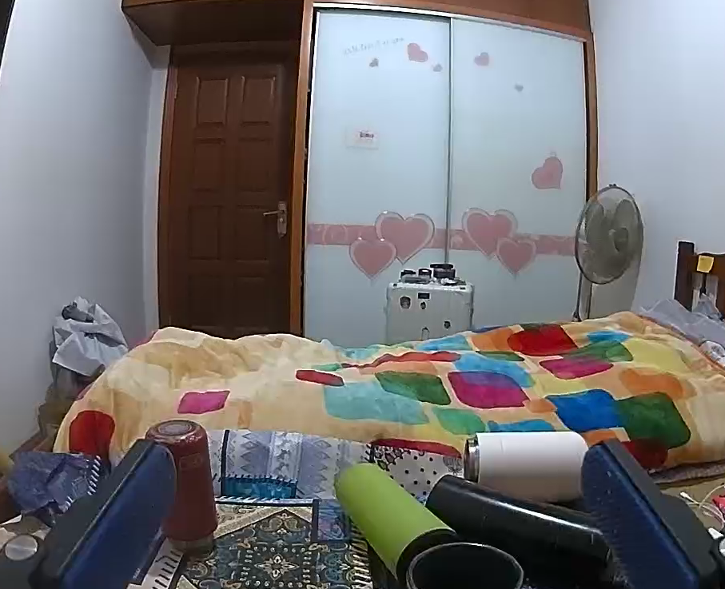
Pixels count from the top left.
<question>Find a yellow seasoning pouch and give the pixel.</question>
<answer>This image doesn't seem to have a yellow seasoning pouch in it.</answer>
<question>What is the depth value of the white bottle (meters)? Answer in a sentence.</question>
<answer>The white bottle is at a depth of 0.48 m.</answer>
<question>Give the pixel coordinates of a colourful quilt.</question>
<answer>(419, 388)</answer>
<question>What is the distance between the camera and the green bottle (meters)? Answer in a sentence.</question>
<answer>The green bottle has a depth from the camera of 0.40 m.</answer>
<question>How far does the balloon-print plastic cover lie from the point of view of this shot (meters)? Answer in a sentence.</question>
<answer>I can't see the balloon-print plastic cover here.</answer>
<question>depth from camera for the spot at pixel (707, 153)
I need it in meters. Answer in a sentence.</question>
<answer>The image puts the spot at pixel (707, 153) at a depth of 1.47 m.</answer>
